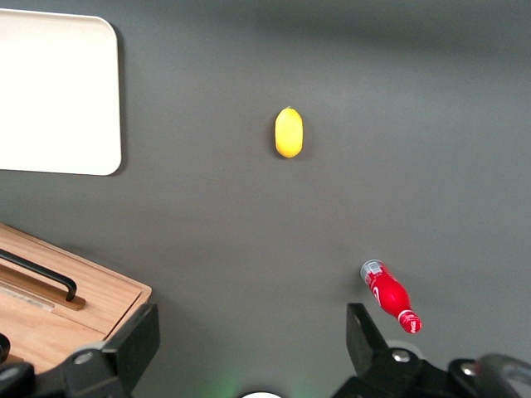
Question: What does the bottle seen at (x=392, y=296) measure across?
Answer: 5.2 centimeters

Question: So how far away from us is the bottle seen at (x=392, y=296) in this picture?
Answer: 51.8 centimeters

